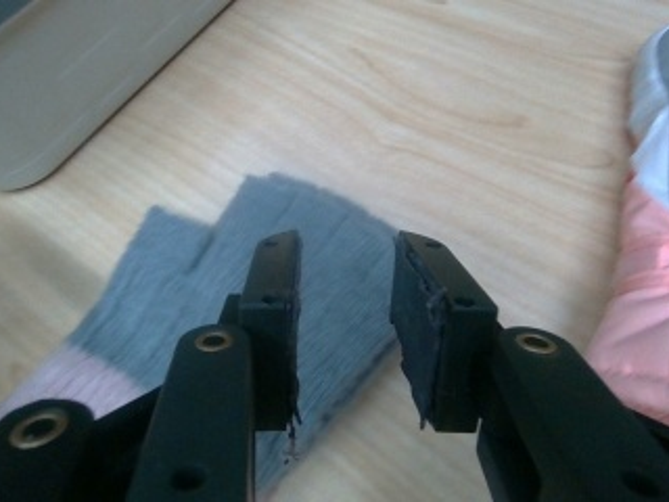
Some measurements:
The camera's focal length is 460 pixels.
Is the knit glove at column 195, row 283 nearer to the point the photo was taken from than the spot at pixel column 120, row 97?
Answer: yes
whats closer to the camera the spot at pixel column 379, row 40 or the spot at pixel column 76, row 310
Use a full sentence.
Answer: Of the spot at pixel column 379, row 40 and the spot at pixel column 76, row 310, the shallower in depth is the spot at pixel column 76, row 310.
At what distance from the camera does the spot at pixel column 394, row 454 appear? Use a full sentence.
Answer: The spot at pixel column 394, row 454 sits 6.2 inches from the camera.
